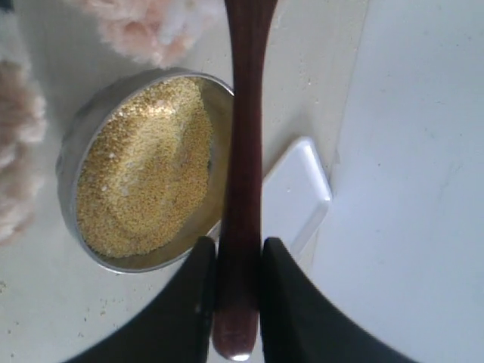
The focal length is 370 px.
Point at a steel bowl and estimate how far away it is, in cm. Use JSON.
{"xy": [93, 116], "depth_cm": 19.7}
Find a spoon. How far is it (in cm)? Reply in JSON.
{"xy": [236, 317], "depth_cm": 10.4}
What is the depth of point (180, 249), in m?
0.27
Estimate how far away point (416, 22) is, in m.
0.40
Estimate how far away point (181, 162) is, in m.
0.28
